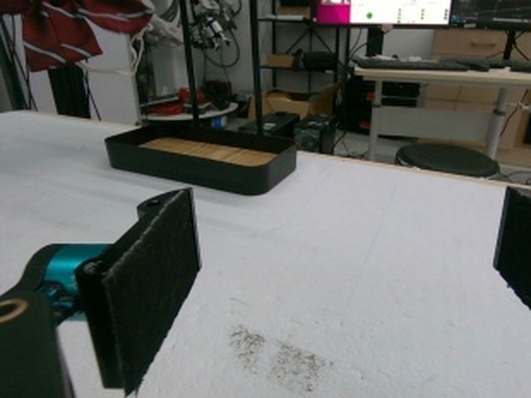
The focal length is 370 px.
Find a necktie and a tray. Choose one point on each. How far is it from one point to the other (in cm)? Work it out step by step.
Necktie: pixel (74, 21), depth ~ 36.5 cm
Tray: pixel (202, 163), depth ~ 35.9 cm
Offset in the image plane ~ 19.2 cm
Depth offset = 36.5 - 35.9 = 0.6 cm
Distance = sqrt(offset in the image plane**2 + depth offset**2) = sqrt(19.2**2 + 0.6**2) = 19.2 cm
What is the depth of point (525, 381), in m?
0.173
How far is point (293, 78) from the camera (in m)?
3.125
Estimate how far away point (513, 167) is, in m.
2.323
